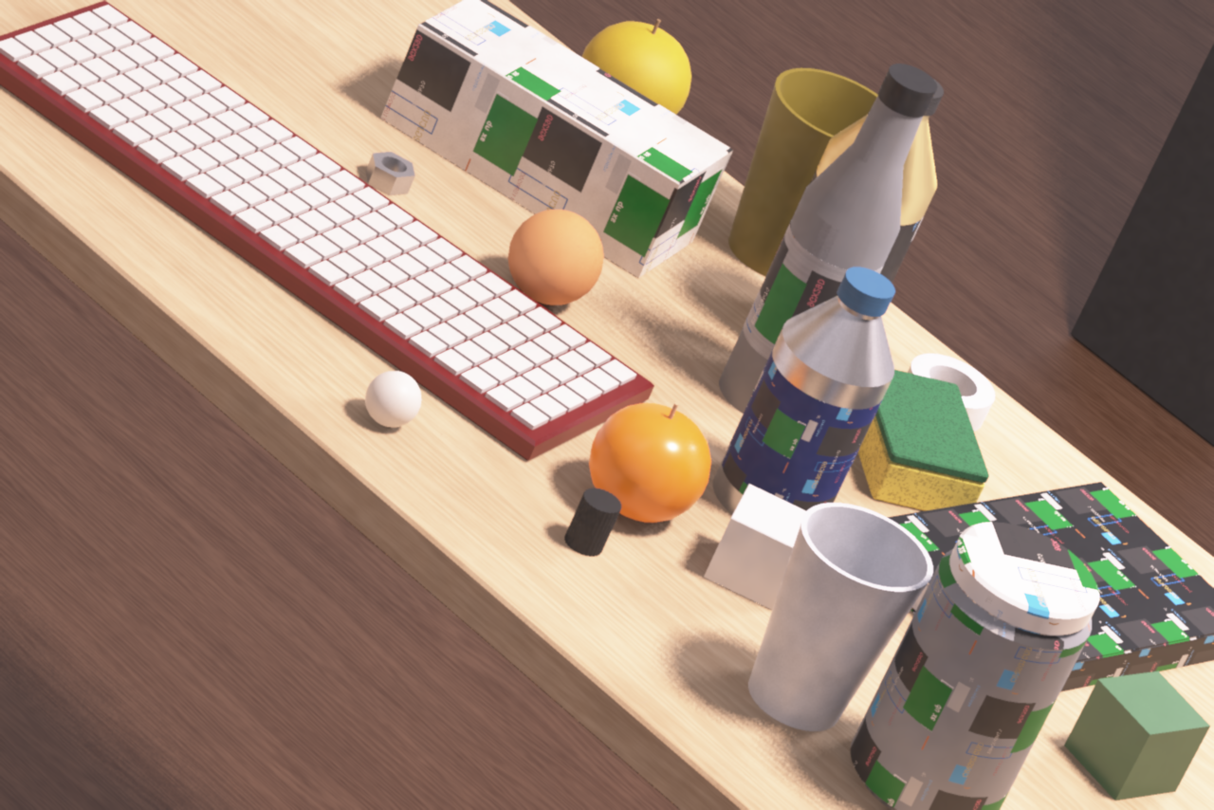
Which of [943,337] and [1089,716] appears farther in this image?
[943,337]

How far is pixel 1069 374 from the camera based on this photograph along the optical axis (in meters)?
4.813

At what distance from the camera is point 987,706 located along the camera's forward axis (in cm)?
276.8

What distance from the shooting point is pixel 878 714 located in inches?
110.65

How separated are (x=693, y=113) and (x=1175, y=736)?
213.2 cm

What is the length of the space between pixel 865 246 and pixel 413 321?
266 millimetres

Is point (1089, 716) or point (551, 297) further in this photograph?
point (551, 297)

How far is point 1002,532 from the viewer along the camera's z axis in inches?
109.99

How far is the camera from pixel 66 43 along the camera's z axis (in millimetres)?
3148

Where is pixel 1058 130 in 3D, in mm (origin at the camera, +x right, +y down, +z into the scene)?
(449, -273, 5225)

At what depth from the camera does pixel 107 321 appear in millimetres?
4285

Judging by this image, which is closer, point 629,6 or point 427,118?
point 427,118

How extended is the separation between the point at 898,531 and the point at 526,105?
18.63 inches

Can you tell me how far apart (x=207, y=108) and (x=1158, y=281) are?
1.817 meters

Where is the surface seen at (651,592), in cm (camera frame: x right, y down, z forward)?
(2.4, 10.4, 290.9)

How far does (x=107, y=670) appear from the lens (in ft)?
12.751

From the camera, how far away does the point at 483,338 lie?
9.958 ft
